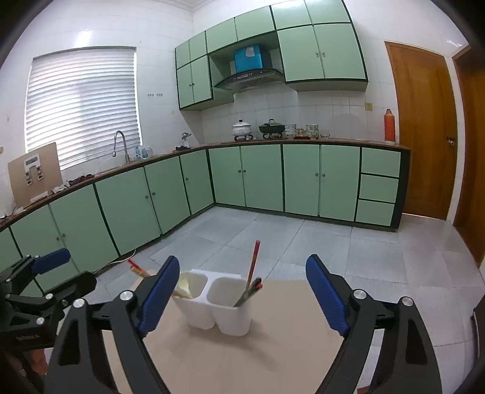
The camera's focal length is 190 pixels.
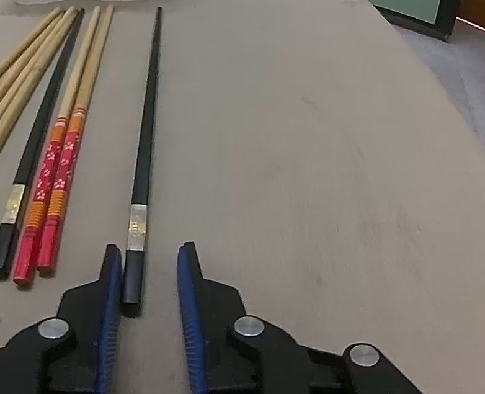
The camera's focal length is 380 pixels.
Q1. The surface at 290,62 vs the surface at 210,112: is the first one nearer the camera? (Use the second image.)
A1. no

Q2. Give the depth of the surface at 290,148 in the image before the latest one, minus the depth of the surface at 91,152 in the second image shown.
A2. 1.45 metres

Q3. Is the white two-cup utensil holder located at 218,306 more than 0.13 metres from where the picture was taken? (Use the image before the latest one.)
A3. yes

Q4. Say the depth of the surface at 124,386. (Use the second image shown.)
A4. 0.10 metres

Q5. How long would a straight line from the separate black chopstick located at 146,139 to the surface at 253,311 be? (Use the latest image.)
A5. 0.09 metres

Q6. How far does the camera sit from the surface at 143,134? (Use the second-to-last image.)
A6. 1.90 metres

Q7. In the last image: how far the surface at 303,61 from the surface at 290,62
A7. 0.01 metres

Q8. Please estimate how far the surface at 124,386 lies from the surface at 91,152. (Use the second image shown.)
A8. 0.10 metres

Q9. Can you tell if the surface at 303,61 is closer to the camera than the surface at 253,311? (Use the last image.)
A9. no

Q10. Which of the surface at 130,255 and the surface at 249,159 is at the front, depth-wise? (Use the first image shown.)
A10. the surface at 130,255

